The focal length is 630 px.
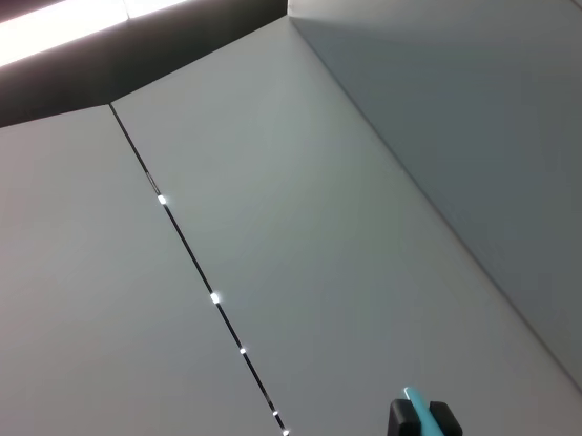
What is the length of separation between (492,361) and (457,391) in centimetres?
6.1

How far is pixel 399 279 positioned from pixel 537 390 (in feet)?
0.731

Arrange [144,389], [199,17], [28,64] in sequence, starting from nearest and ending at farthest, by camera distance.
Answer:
[144,389]
[28,64]
[199,17]

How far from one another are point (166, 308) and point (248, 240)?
0.152m

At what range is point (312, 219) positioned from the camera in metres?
0.943

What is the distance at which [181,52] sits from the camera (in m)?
3.049

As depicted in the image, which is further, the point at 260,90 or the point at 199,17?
the point at 199,17

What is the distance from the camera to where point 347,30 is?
3.133ft

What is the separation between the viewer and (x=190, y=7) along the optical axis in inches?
112.31

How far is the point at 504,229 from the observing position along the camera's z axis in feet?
2.589

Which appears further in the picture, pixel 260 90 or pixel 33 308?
pixel 260 90

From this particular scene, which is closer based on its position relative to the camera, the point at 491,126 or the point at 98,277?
the point at 491,126

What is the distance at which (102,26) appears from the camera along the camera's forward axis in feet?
7.956

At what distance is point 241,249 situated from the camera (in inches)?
36.51

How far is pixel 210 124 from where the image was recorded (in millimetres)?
1040

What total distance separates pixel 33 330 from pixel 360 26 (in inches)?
24.12

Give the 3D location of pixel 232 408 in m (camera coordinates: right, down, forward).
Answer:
(-0.074, 0.242, 0.811)

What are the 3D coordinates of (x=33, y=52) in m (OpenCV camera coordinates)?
(-0.934, -0.602, 2.366)

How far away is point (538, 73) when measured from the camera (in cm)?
62.9

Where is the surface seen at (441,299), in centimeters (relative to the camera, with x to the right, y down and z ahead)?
(20.6, 11.2, 86.5)

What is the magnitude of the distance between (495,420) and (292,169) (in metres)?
0.458

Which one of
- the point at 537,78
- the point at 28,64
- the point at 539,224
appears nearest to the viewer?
the point at 537,78

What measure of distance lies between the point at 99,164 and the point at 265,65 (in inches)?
12.61
